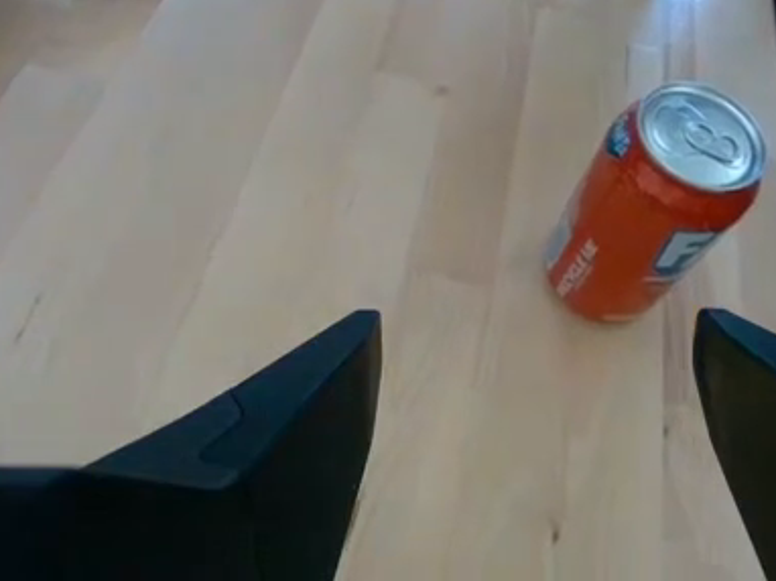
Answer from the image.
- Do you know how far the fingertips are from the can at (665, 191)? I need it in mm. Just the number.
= 160
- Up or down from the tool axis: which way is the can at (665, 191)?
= down
